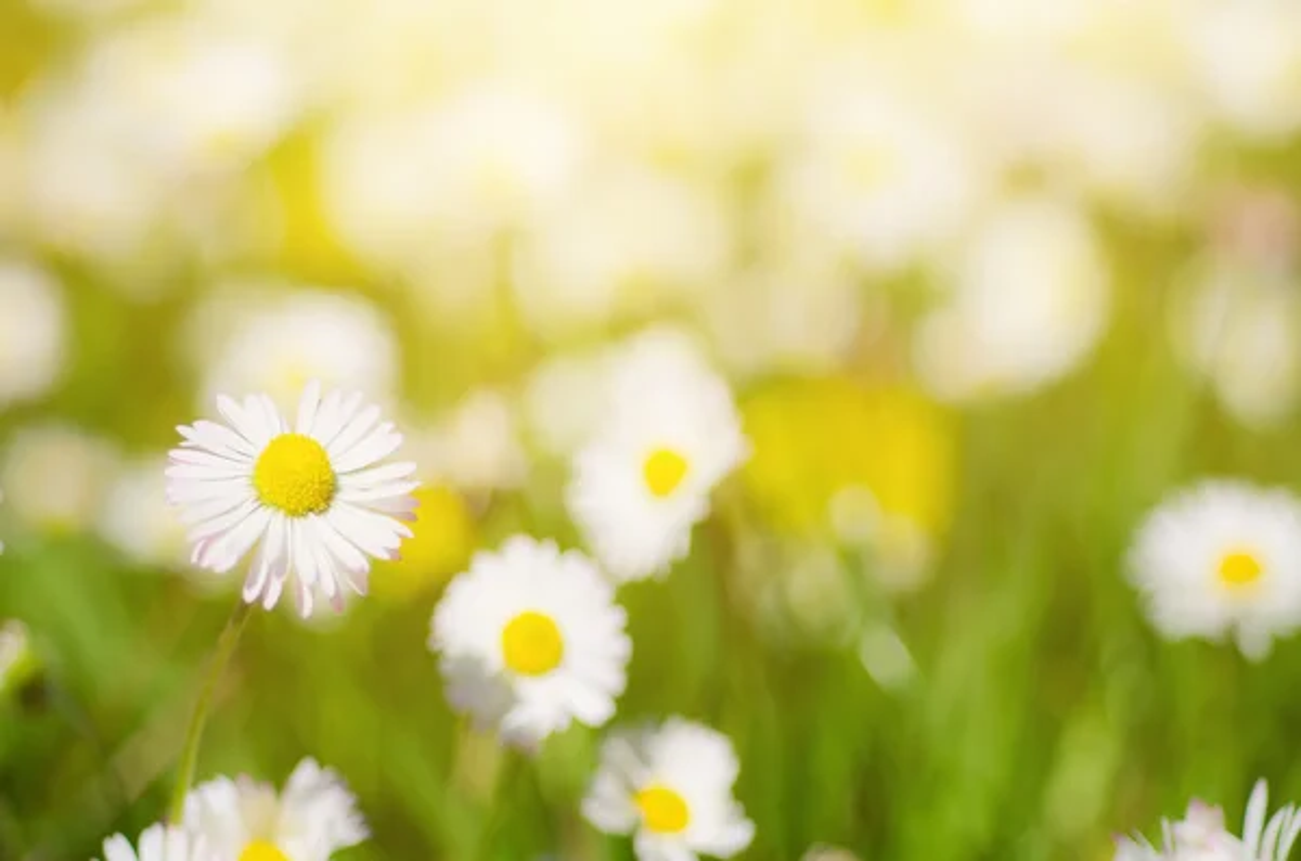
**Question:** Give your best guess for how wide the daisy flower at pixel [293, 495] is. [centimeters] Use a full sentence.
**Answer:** The estimated width of the daisy flower at pixel [293, 495] is 2.3 cm.

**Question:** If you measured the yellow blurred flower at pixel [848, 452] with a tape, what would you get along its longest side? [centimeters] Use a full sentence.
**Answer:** In the real world, the longest dimension of the yellow blurred flower at pixel [848, 452] is about 3.5 cm.

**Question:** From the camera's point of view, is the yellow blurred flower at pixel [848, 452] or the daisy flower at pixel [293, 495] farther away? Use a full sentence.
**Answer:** Comparing the daisy flower at pixel [293, 495] with the yellow blurred flower at pixel [848, 452], the object at greater depth is the yellow blurred flower.

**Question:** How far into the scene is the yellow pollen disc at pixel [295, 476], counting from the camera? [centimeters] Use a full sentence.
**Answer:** The yellow pollen disc at pixel [295, 476] lies at roughly 21.5 cm from the camera.

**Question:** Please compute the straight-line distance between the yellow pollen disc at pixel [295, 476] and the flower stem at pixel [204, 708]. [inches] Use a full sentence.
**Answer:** The distance from the yellow pollen disc at pixel [295, 476] to the flower stem at pixel [204, 708] is 0.9 in.

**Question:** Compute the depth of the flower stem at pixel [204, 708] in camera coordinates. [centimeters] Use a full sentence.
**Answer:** Looking through the camera, the flower stem at pixel [204, 708] is about 21.8 cm away.

